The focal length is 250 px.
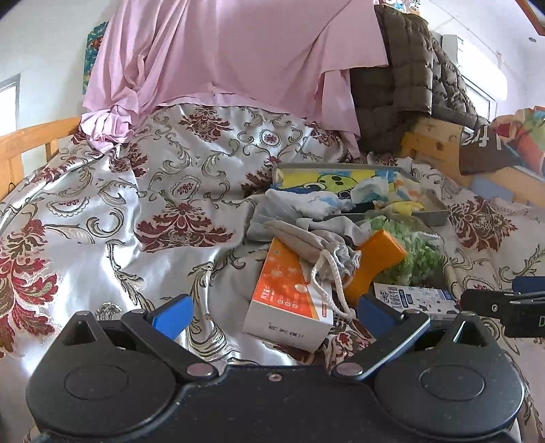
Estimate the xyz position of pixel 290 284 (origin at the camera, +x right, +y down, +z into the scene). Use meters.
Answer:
(0.015, 0.048, 0.248)

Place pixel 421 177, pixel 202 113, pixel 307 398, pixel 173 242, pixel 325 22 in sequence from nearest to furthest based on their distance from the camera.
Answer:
1. pixel 307 398
2. pixel 173 242
3. pixel 421 177
4. pixel 202 113
5. pixel 325 22

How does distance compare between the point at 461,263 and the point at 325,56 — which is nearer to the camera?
the point at 461,263

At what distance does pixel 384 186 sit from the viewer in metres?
0.409

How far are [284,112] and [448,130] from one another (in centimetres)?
55.2

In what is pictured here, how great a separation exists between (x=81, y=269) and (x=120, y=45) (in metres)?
1.128

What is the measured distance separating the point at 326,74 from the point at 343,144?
0.284 meters

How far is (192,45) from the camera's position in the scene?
2.631 feet

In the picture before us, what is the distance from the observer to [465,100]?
70.1 centimetres

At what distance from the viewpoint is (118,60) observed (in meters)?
0.747

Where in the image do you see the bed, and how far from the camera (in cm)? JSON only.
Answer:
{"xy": [102, 211], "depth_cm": 30.5}

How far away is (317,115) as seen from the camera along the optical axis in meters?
0.879

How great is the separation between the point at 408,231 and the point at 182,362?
37.2cm

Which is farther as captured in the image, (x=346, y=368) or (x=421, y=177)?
(x=421, y=177)

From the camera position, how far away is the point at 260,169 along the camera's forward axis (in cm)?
60.8

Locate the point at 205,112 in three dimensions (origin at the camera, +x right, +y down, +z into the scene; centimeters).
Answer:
(-21.9, -37.9, 70.1)

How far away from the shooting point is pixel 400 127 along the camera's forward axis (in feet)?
2.482

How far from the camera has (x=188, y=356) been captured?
0.066 metres

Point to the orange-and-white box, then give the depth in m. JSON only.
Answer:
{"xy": [288, 300], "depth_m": 0.225}
